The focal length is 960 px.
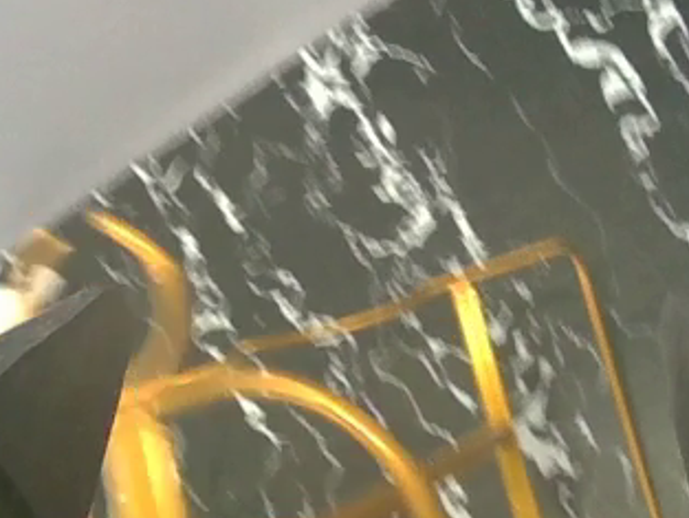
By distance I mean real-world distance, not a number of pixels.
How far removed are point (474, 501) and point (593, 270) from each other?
13.5 centimetres

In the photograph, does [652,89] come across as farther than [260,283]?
No

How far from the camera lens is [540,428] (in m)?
0.49

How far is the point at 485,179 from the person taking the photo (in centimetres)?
54.2

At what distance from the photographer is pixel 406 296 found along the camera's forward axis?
0.54 meters

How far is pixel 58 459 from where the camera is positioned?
0.403 feet

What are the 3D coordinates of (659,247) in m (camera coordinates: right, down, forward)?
(0.165, -0.006, 0.490)

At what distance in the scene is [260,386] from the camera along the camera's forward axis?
22.33 inches

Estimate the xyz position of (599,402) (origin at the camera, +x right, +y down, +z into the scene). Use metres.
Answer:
(0.130, 0.072, 0.483)

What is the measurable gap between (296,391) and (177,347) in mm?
88

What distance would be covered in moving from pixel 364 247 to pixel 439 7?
159 mm

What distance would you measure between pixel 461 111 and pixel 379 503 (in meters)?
0.23

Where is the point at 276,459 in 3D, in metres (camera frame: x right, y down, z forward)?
(-0.037, 0.112, 0.551)

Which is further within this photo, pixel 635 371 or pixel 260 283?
pixel 260 283

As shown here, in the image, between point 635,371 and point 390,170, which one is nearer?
point 635,371

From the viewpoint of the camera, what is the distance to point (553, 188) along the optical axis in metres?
0.52

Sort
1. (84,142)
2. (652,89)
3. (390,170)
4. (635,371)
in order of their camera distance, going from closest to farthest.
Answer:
(635,371)
(652,89)
(390,170)
(84,142)

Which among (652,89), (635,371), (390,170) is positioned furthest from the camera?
(390,170)

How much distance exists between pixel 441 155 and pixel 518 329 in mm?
115

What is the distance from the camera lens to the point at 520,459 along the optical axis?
49.2 cm

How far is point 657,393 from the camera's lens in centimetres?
47.2

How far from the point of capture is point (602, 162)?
516 mm

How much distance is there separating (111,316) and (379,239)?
0.42 metres
